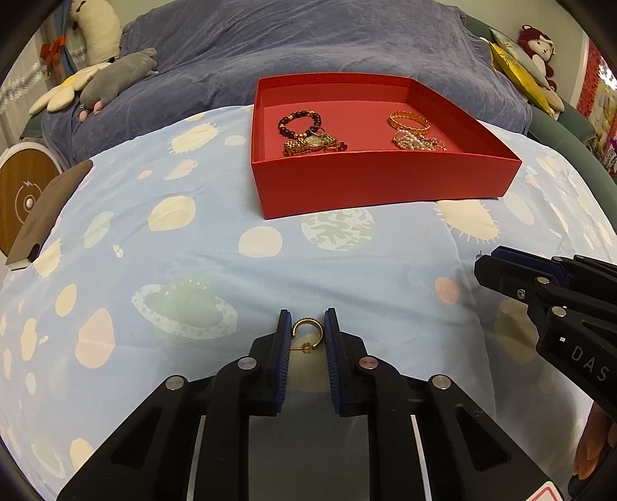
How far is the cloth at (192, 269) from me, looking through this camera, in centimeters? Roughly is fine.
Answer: about 14 centimeters
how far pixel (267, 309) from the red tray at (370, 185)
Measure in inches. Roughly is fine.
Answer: about 4 inches
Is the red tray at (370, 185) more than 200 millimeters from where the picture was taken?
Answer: no
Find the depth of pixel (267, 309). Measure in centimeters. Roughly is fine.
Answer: about 13 centimeters
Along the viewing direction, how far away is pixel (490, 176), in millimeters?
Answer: about 158 millimeters
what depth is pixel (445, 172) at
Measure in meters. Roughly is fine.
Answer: about 0.15 meters
